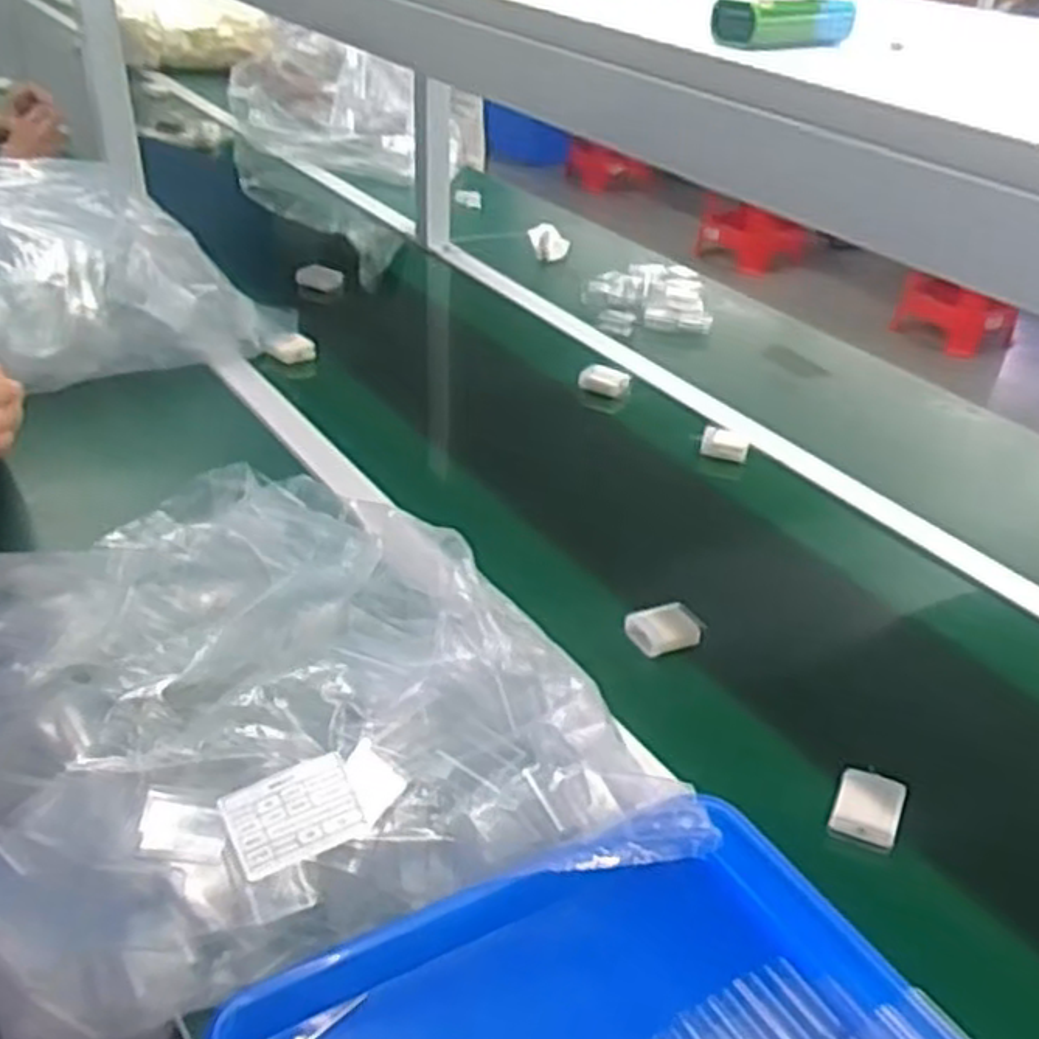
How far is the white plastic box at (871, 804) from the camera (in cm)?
67.9
